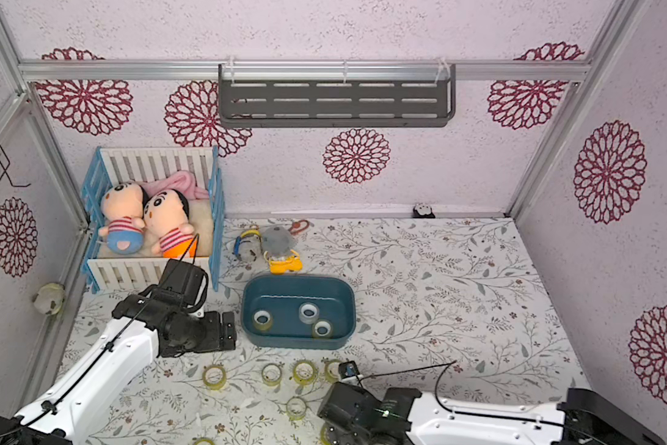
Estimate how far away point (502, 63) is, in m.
0.960
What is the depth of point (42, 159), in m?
1.091
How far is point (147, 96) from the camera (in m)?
1.015
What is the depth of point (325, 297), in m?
1.070
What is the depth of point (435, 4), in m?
0.875
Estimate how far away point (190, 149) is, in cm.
111.1
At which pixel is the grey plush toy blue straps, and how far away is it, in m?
(248, 245), 1.112 m
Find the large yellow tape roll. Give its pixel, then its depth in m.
(214, 377), 0.947 m
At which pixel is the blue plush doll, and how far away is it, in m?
(123, 204), 1.074 m
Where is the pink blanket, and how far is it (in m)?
(185, 181), 1.126 m
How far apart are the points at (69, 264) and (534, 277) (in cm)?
118.4
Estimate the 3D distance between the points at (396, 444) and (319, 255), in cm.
61.7
